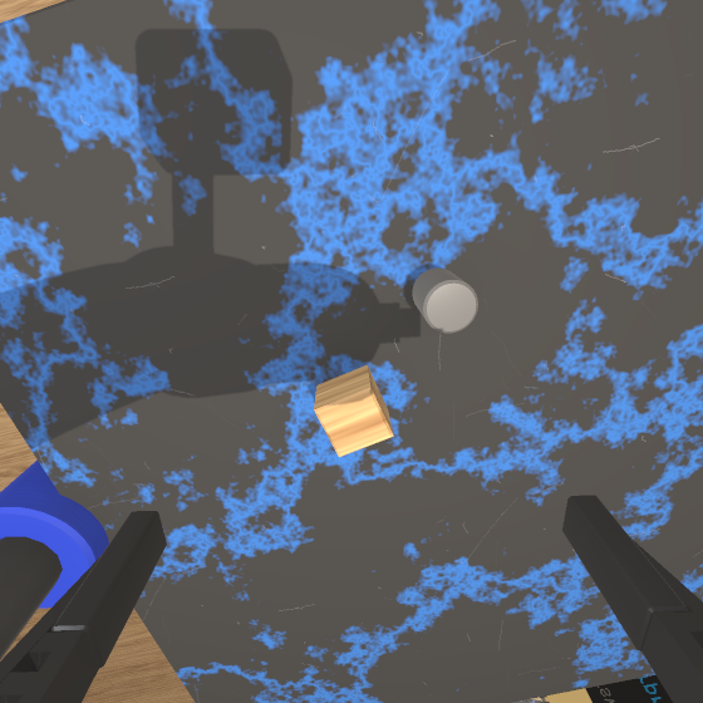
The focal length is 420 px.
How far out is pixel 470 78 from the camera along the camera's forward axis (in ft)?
0.665

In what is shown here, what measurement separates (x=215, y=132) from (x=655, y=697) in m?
0.723

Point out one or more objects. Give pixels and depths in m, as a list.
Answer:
- block [353,411]: 0.228 m
- cylinder [445,300]: 0.204 m

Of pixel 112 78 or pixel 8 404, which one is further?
pixel 8 404

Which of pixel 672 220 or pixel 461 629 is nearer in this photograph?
pixel 672 220

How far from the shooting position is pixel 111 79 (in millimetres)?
200

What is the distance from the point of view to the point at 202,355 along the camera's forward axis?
0.823 feet

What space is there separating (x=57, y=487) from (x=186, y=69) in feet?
0.886

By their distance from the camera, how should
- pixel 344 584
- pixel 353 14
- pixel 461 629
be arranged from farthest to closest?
pixel 461 629, pixel 344 584, pixel 353 14

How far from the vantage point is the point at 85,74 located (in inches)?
7.82

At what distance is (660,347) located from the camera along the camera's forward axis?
10.06 inches

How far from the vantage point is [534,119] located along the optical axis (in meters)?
0.210

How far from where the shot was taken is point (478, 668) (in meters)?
0.359

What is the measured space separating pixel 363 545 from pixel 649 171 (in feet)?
0.962

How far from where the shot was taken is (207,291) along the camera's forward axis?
0.778 ft

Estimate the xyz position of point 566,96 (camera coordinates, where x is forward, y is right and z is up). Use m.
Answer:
(0.206, 0.107, 0.126)

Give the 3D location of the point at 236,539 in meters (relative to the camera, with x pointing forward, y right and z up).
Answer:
(0.302, -0.083, -0.136)

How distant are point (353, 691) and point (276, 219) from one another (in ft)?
1.305
